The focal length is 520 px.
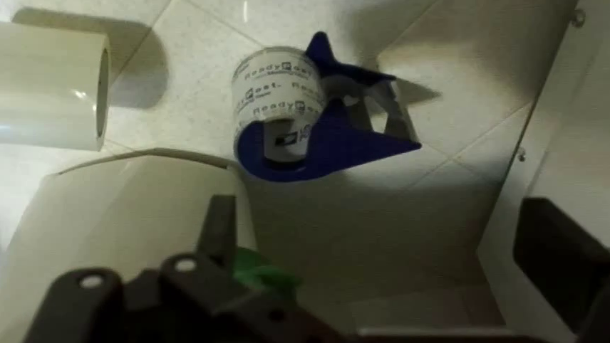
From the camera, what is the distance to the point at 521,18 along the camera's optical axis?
28.6cm

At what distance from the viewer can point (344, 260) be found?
1.498 ft

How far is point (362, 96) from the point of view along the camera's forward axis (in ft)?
0.963

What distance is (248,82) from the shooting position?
0.877 feet

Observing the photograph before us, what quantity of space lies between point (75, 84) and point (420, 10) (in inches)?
6.83

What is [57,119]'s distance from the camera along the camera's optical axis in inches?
8.89

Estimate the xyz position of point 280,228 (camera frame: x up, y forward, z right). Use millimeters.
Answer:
(-44, 408, -19)

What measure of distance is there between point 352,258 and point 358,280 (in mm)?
39

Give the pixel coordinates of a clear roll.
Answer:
(38, 85)

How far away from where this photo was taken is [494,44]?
29.7 cm

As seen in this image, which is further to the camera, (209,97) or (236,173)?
(236,173)

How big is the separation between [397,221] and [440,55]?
0.530 ft

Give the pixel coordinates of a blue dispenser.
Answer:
(346, 140)

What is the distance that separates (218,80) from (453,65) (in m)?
0.136

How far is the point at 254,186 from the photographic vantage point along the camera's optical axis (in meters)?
0.365

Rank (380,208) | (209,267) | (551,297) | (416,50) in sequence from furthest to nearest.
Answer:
(380,208)
(416,50)
(551,297)
(209,267)

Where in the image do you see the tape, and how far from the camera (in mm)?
(276, 84), 259 mm

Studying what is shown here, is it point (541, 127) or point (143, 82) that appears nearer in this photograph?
point (143, 82)

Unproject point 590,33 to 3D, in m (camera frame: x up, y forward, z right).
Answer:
(0.067, 0.257, 0.136)

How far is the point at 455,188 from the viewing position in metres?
0.397
